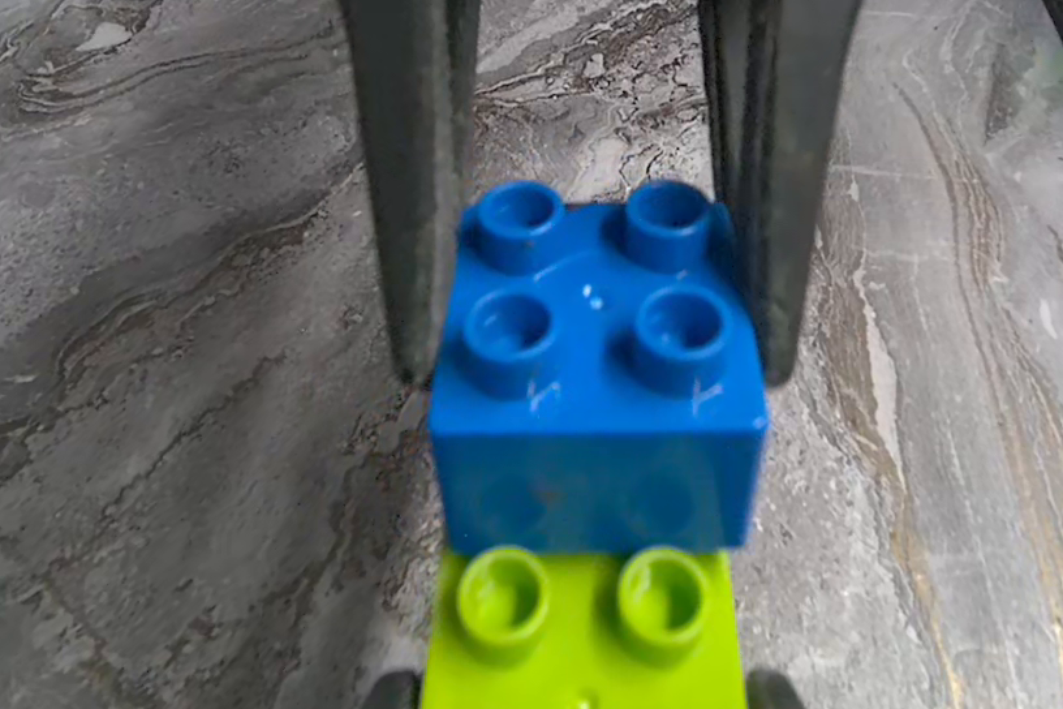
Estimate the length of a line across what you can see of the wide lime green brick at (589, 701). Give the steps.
Physical span ≈ 3.0 cm
Edge pixels: (421, 700), (745, 703)
Apparent span = √((745 − 421)² + (703 − 700)²) = 324 px
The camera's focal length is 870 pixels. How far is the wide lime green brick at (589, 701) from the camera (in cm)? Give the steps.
Distance = focal length × physical span / apparent span = 870 × 3.0 / 324 = 8.1 cm
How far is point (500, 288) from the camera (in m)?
0.099
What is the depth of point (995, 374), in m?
0.249
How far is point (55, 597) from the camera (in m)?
0.200
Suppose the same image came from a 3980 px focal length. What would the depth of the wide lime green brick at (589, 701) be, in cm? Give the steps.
Distance = focal length × physical span / apparent span = 3980 × 3.0 / 324 = 36.9 cm
